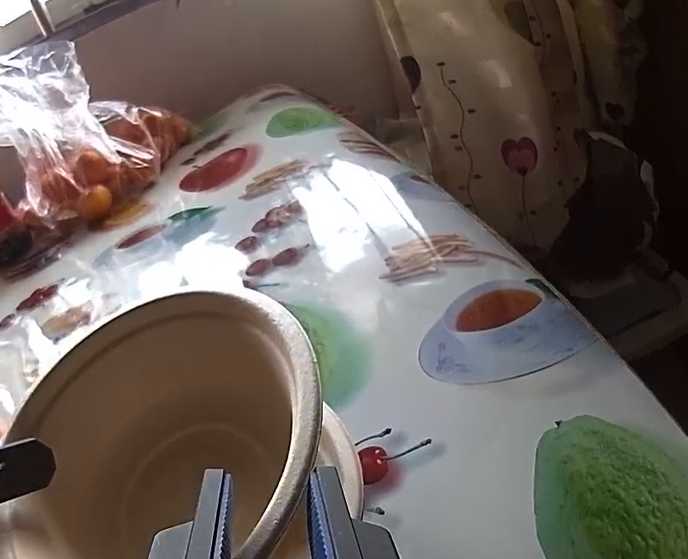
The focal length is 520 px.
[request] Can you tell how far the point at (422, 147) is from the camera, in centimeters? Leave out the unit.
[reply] 74.2
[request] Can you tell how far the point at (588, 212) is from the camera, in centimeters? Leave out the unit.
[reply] 62.0
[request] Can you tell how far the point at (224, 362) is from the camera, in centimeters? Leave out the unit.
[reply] 17.8
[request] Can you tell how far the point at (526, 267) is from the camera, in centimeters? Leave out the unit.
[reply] 29.7
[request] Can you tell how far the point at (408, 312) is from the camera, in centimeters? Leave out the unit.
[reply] 28.2
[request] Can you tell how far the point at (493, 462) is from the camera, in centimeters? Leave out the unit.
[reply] 19.7
